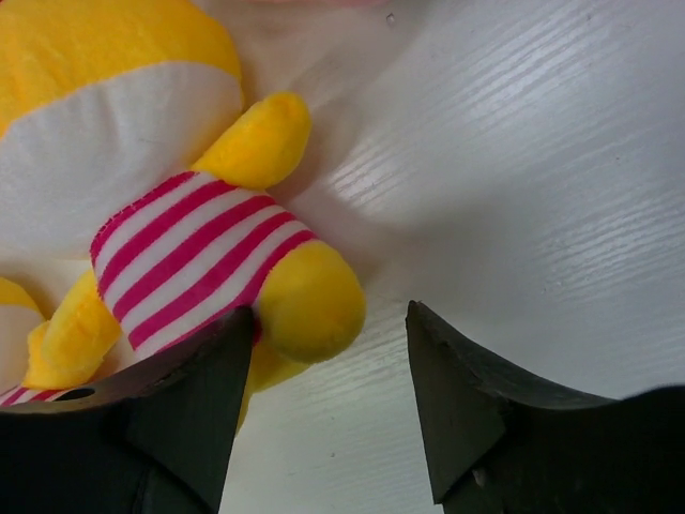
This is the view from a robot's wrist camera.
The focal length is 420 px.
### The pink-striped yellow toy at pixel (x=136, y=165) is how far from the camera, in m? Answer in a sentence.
The pink-striped yellow toy at pixel (x=136, y=165) sits 0.14 m from the camera.

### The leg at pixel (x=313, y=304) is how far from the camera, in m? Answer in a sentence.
The leg at pixel (x=313, y=304) sits 0.14 m from the camera.

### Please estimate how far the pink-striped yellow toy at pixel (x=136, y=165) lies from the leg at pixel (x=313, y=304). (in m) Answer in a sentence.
The leg at pixel (x=313, y=304) lies at a distance from the pink-striped yellow toy at pixel (x=136, y=165) of about 0.08 m.

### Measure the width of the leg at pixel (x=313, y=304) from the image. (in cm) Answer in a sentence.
Edge to edge, the leg at pixel (x=313, y=304) spans 4 cm.

